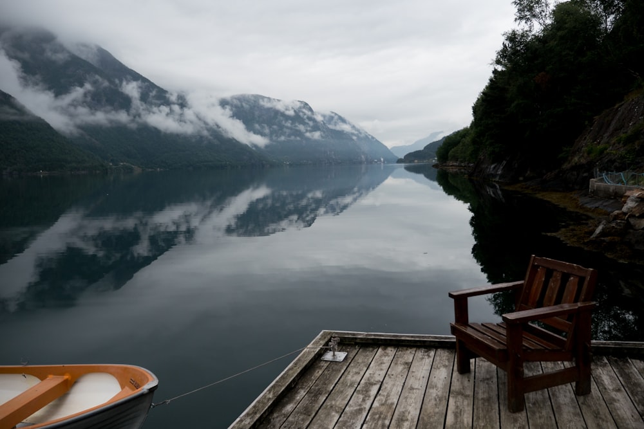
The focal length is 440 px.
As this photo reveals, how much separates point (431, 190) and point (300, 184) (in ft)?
93.9

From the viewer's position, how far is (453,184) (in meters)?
61.8

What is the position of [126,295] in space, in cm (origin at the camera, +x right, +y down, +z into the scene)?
(-631, 262, 1431)

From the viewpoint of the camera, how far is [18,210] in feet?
138

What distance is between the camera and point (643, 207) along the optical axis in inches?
626

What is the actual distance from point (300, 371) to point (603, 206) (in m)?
25.6

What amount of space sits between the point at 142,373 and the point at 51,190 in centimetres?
7790

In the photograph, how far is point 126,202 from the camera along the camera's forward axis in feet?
160

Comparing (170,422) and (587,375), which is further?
(170,422)

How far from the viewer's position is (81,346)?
10.1 m

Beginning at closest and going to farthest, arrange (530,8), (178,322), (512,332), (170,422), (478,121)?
1. (512,332)
2. (170,422)
3. (178,322)
4. (530,8)
5. (478,121)

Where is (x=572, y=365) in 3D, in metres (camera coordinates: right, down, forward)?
(3.11, 1.87, 5.50)

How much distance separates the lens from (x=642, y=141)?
2889cm

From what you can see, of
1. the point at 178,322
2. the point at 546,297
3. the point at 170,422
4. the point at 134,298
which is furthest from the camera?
the point at 134,298

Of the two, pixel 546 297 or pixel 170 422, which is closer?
pixel 546 297

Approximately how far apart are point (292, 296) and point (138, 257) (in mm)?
10247

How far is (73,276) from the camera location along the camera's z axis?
17328 mm

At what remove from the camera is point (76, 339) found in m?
10.5

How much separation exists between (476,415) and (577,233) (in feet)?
56.6

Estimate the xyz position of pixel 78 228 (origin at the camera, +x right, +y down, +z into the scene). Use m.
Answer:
(-16.39, 0.95, 29.83)

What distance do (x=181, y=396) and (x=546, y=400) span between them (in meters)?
5.47

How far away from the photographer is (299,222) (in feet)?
101

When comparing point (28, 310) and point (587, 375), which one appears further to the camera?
point (28, 310)
